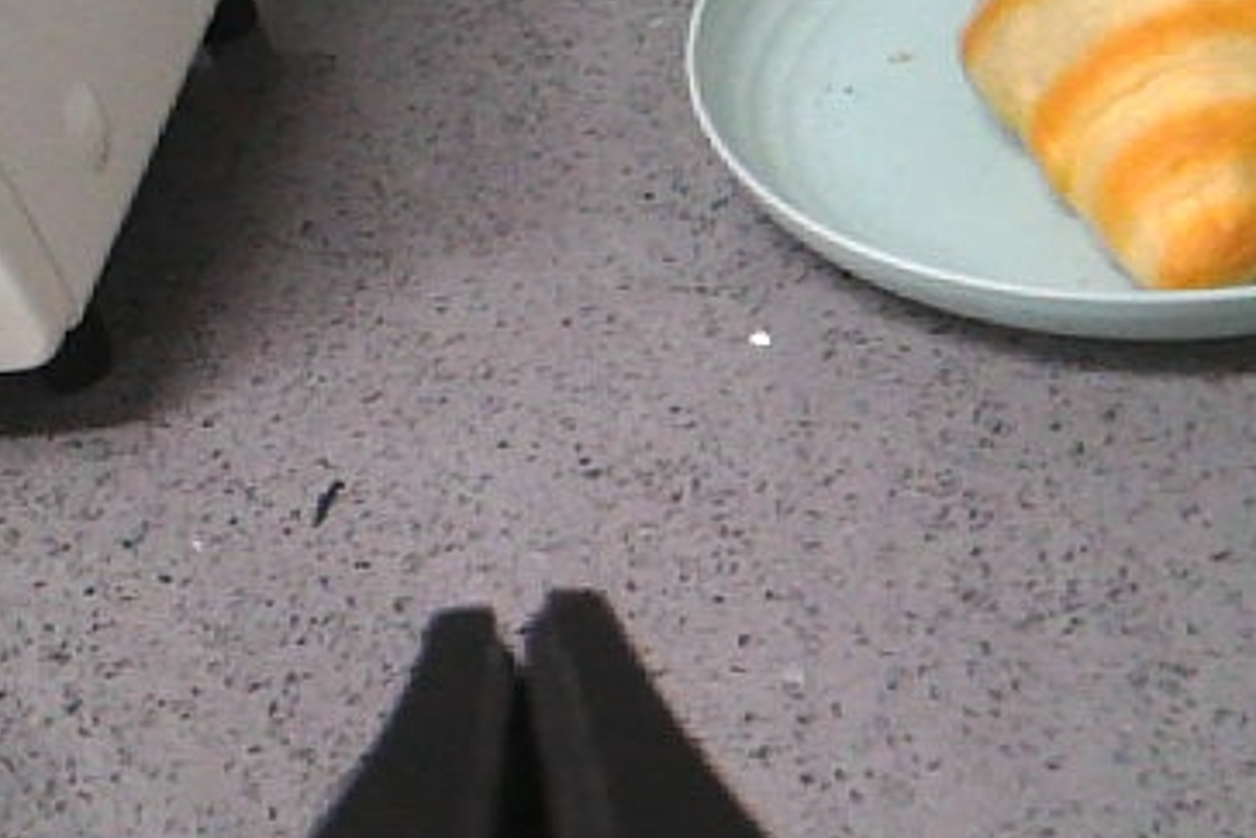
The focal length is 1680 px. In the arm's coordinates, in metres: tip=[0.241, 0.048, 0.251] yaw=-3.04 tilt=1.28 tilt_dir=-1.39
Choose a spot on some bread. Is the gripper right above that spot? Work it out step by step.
Bread: at (1181, 46)
Going straight down, the gripper lands: below the image
Gap right in the image ≈ 0.100 m
Gap up in the image ≈ 0.199 m
Image right, in the arm's axes = (cos(yaw), sin(yaw)) = (cos(-3.04), sin(-3.04)) = (-0.995, -0.101)
Image up, in the arm's axes = (-sin(yaw), cos(yaw)) = (0.101, -0.995)
Move = gap right × image right + gap up × image up = 0.100 × (-0.995, -0.101) + 0.199 × (0.101, -0.995) = (-0.079, -0.208) m
Goal = tip + move = (0.241, 0.048) + (-0.079, -0.208) = (0.162, -0.160) m
Distance to move = √((-0.079)² + (-0.208)²) = 0.222 m
Lined up (within 0.02 m)? 0.222 ≥ 0.02, so no
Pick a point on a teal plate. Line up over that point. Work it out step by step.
Teal plate: at (836, 98)
Going straight down, the gripper lands: below the image
Gap right in the image ≈ 0.039 m
Gap up in the image ≈ 0.262 m
Image right, in the arm's axes = (cos(yaw), sin(yaw)) = (cos(-3.04), sin(-3.04)) = (-0.995, -0.101)
Image up, in the arm's axes = (-sin(yaw), cos(yaw)) = (0.101, -0.995)
Move = gap right × image right + gap up × image up = 0.039 × (-0.995, -0.101) + 0.262 × (0.101, -0.995) = (-0.012, -0.265) m
Goal = tip + move = (0.241, 0.048) + (-0.012, -0.265) = (0.229, -0.217) m
Distance to move = √((-0.012)² + (-0.265)²) = 0.265 m
Lined up before moving (within 0.02 m)? 0.265 ≥ 0.02, so no
